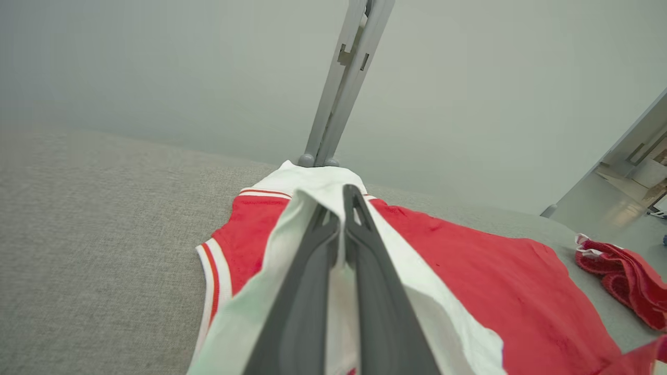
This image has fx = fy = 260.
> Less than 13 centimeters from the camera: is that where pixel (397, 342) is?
yep
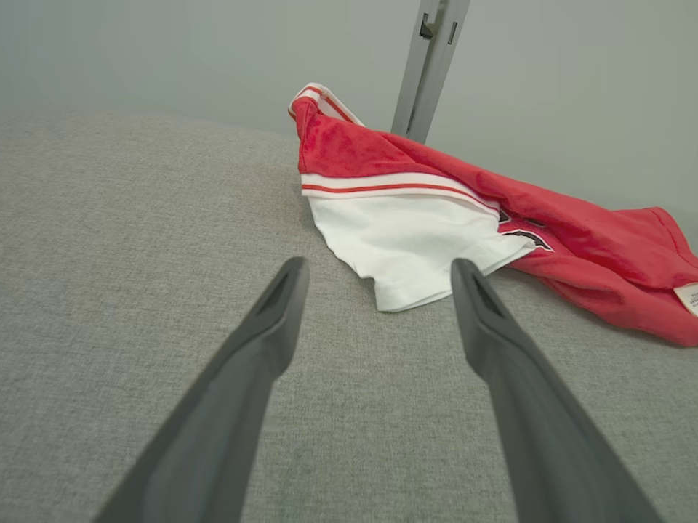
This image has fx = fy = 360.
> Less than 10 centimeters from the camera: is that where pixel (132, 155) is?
nope
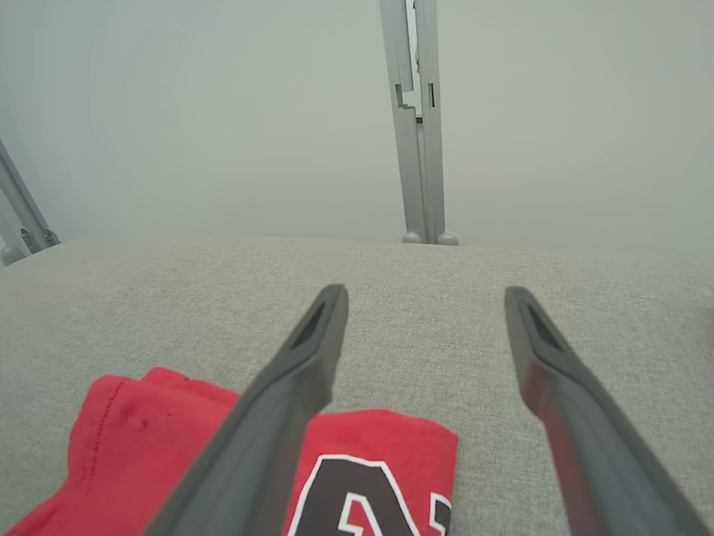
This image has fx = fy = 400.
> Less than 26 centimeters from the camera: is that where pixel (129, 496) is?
yep
